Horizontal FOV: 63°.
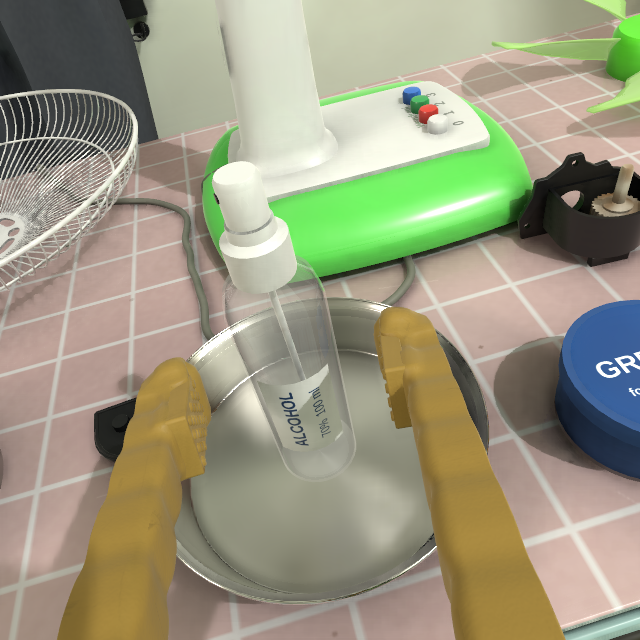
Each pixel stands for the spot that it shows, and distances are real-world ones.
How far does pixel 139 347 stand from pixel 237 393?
0.304ft

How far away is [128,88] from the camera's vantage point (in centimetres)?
86.8

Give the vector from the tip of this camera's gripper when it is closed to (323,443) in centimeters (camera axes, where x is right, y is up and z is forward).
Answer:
(1.1, -3.4, 4.0)

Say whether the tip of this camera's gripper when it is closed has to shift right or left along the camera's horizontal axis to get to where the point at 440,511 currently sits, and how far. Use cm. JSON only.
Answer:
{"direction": "right", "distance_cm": 2.9}

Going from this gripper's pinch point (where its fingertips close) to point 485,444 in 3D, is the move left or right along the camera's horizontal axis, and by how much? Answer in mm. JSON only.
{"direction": "right", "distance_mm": 75}

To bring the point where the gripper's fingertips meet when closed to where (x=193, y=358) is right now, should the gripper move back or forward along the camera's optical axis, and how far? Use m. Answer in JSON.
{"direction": "forward", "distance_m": 0.094}

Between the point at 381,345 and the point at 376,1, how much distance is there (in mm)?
1015

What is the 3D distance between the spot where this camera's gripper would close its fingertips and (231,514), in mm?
99

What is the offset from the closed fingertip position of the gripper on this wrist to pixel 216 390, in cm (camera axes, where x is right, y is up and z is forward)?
(-4.5, -2.1, 10.5)

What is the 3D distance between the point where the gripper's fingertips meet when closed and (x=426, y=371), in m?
0.05

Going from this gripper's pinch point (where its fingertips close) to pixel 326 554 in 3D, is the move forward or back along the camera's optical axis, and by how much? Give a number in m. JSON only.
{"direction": "forward", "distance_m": 0.044}

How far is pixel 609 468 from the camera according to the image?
23.2 centimetres

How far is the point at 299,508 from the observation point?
23.2 cm

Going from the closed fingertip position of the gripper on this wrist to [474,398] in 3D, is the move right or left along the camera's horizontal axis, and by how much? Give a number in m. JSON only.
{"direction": "right", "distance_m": 0.076}

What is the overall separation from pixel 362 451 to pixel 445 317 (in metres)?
0.11

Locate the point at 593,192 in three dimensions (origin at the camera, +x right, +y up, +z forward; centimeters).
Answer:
(17.2, 8.0, 33.1)

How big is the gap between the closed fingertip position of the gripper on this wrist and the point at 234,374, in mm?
118

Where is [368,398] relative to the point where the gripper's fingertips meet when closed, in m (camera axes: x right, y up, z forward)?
(0.034, -0.023, 0.094)

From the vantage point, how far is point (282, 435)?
0.21m

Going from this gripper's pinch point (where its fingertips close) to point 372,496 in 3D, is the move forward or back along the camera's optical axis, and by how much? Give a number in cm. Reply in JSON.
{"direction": "forward", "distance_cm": 5.8}
